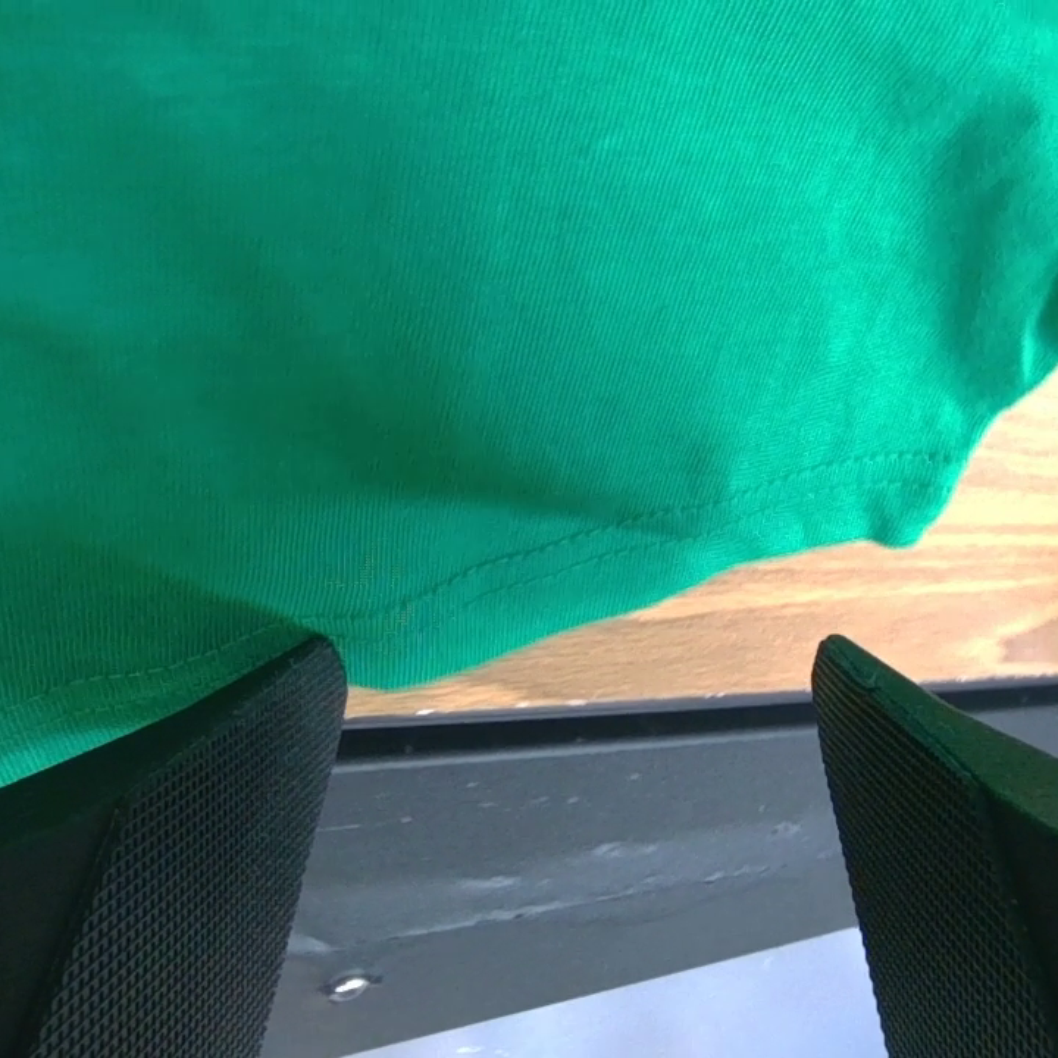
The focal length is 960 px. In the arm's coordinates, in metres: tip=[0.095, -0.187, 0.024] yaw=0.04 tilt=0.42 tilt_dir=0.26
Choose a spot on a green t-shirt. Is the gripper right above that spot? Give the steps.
Green t-shirt: pixel (243, 325)
Where the gripper would land: (540, 596)
Offset right in the picture ~ -0.032 m
Offset up in the picture ~ 0.058 m
Picture right, in the arm's axes = (cos(yaw), sin(yaw)) = (cos(0.04), sin(0.04)) = (0.999, 0.040)
Picture up, in the arm's axes = (-sin(yaw), cos(yaw)) = (-0.040, 0.999)
Move = offset right * picture right + offset up * picture up = -0.032 * (0.999, 0.040) + 0.058 * (-0.040, 0.999) = (-0.034, 0.057) m
New position = tip + move = (0.095, -0.187) + (-0.034, 0.057) = (0.061, -0.130) m
Length of the move = sqrt((-0.034)**2 + 0.057**2) = 0.066 m
Lined up (within 0.02 m)? 0.066 >= 0.02, so no
